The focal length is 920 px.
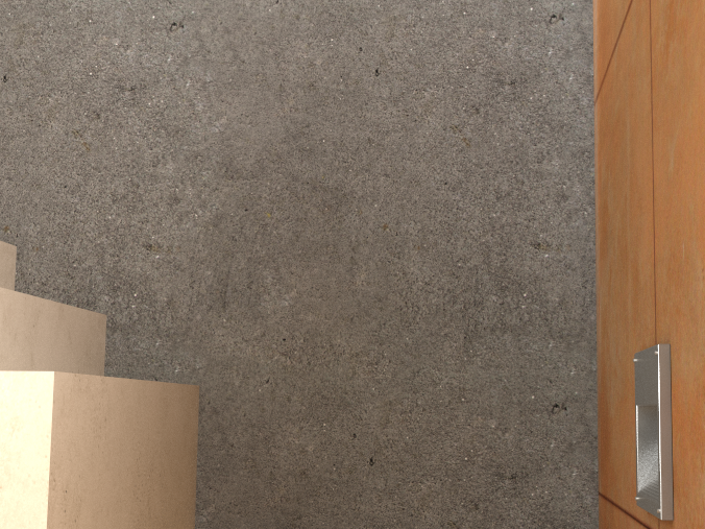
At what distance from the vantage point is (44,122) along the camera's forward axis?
8.35 feet

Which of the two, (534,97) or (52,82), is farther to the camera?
(52,82)

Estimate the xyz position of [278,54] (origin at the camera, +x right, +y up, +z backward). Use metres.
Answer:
(-0.19, 0.55, -2.48)

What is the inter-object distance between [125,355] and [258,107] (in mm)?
726

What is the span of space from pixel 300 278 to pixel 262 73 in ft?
1.81

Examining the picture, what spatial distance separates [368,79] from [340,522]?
3.71 ft

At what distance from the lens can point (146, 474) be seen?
200cm

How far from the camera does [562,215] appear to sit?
2310mm

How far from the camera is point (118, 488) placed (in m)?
1.85

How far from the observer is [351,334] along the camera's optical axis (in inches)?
92.0

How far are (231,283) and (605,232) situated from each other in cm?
95

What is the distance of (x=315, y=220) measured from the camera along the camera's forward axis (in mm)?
2398

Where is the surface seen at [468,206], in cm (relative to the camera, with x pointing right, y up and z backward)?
(30, 15, -235)

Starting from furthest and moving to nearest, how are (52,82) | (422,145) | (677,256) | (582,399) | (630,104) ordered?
(52,82) → (422,145) → (582,399) → (630,104) → (677,256)

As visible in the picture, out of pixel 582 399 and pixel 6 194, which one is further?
pixel 6 194

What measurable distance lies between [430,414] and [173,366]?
667mm

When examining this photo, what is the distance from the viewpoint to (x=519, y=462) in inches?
87.7

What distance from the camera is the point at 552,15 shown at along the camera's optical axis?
2397 millimetres

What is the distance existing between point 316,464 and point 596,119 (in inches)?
43.7

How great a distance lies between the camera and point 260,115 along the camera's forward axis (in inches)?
97.0

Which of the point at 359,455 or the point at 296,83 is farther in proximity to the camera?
the point at 296,83

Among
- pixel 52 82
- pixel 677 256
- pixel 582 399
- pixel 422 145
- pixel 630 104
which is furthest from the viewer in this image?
pixel 52 82

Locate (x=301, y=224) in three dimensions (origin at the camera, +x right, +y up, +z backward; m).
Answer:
(-0.13, 0.10, -2.40)
